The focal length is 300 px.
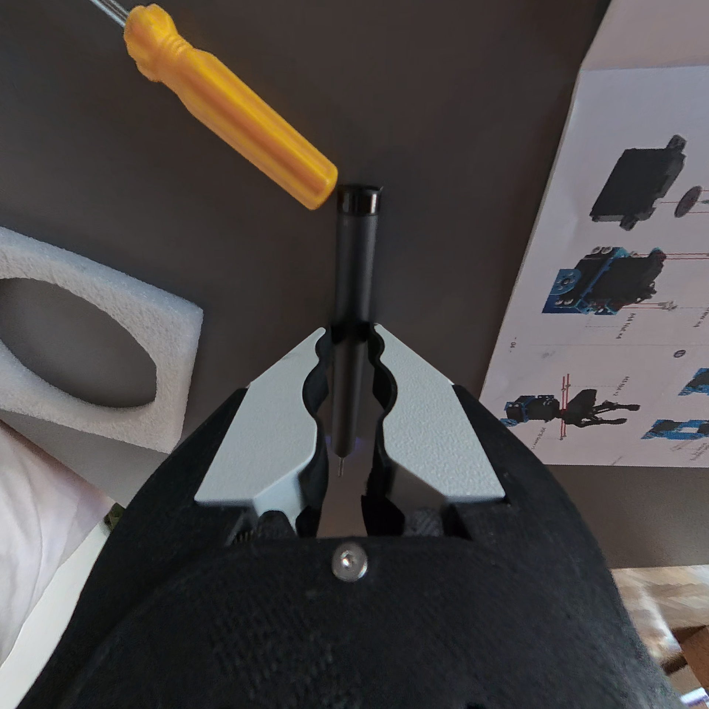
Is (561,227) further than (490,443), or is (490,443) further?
(561,227)

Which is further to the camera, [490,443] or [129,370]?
[129,370]

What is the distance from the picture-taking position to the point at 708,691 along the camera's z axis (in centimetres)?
373.9

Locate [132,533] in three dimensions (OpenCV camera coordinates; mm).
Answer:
(-43, 35, 58)

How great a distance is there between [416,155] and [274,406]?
0.336ft

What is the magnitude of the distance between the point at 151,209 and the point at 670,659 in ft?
26.956

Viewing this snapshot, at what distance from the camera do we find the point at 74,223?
128mm

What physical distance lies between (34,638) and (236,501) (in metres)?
1.690

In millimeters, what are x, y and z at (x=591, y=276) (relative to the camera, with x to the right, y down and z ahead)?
(106, -35, 133)

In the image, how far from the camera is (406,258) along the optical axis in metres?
0.132

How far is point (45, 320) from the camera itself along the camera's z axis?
0.158m

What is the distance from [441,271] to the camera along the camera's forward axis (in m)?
0.135

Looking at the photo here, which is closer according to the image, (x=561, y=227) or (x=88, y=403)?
(x=561, y=227)

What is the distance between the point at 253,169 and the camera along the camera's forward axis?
0.115m

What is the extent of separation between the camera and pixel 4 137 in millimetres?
111

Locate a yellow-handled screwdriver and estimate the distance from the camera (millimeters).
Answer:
(230, 111), 92 millimeters

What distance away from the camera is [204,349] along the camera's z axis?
0.545 ft

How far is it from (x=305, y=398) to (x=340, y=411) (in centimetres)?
7.9

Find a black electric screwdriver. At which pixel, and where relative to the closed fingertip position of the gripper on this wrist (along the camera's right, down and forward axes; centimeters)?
[355, 261], offset (0.2, -2.5, -3.2)
